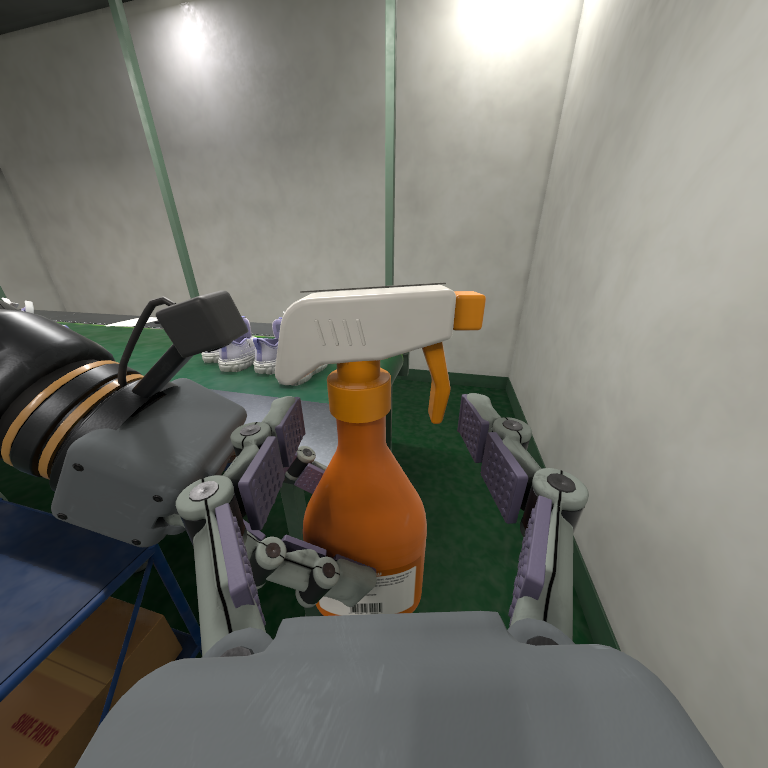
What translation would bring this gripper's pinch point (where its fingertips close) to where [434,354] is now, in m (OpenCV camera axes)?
(0.025, -0.034, -0.006)

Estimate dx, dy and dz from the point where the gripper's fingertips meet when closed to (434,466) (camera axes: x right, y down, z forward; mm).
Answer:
(291, 453, 1464)

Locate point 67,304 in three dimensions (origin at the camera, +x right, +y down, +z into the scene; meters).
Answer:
(-3.874, -0.973, 3.420)

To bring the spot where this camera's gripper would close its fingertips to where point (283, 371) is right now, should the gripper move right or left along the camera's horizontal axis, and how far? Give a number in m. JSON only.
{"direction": "left", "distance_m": 0.046}

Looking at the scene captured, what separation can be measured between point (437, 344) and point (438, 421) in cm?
4.2

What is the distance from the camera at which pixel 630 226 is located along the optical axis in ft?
2.986

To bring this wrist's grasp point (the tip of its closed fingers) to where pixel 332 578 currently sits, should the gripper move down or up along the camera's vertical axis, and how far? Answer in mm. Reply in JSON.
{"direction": "down", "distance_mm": 83}

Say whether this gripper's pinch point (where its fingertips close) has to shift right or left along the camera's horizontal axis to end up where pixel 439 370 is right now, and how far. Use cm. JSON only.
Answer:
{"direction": "right", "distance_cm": 2.8}

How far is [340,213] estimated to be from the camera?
7.475 feet

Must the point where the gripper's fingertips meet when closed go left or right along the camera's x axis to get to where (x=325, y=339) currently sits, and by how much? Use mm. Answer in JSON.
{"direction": "left", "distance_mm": 25}

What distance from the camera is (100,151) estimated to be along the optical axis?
2.550 meters

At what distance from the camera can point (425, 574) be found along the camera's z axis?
41.62 inches

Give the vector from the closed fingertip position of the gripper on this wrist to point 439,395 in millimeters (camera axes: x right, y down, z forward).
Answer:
(29, -14, 3)

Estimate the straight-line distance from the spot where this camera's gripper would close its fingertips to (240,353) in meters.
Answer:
0.764

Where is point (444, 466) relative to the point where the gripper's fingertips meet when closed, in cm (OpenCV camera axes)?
(34.8, 45.3, 146.3)

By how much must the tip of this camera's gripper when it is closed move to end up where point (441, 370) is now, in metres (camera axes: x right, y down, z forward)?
(0.029, -0.027, -0.002)

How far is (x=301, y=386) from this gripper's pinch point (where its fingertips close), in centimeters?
59.5

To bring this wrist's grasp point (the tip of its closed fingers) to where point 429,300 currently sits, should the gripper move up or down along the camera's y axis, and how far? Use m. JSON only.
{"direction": "up", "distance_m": 0.055}
